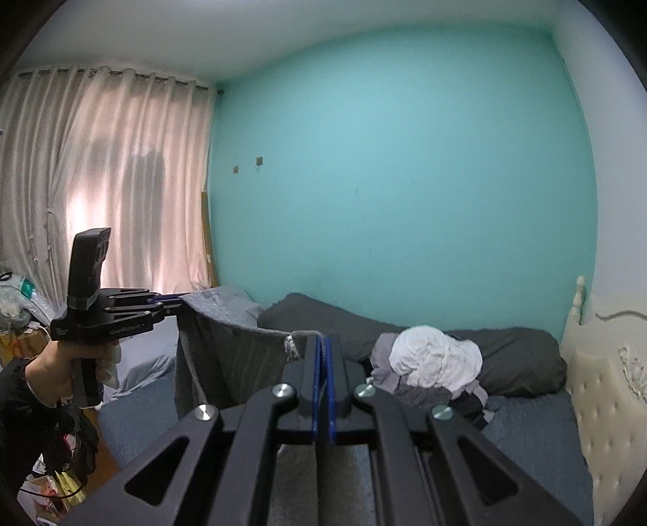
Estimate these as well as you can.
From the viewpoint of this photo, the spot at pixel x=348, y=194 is 1.40 metres away.
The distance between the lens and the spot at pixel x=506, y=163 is 0.91 metres.
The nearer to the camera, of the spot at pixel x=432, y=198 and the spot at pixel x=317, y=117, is the spot at pixel x=432, y=198.
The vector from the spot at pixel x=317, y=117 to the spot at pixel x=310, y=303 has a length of 1.20 metres.
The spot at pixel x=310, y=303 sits 1.52 metres from the camera.
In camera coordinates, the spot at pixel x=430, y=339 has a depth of 1.04 metres.
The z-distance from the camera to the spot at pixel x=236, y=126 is 1.72 metres.
